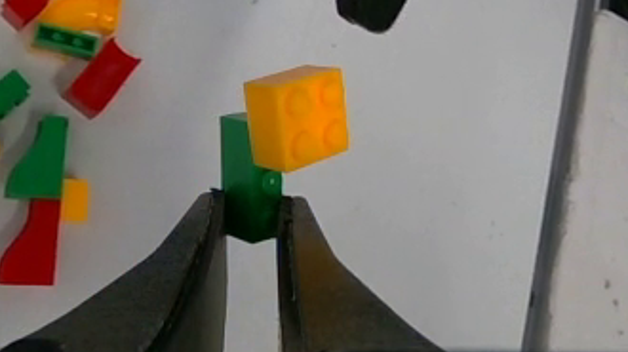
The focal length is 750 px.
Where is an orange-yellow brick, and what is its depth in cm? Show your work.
Pixel: (295, 107)
Edges: (250, 125), (344, 111)
Span in the image = √((344 - 250)² + (125 - 111)²) = 95 px
Physical span ≈ 1.8 cm
Depth = focal length · physical span / span in the image = 750 · 1.8 / 95 = 14.2 cm
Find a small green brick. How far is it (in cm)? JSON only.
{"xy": [8, 94], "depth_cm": 27.8}
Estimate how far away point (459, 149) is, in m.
0.390
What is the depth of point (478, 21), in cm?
41.3
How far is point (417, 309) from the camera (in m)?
0.362
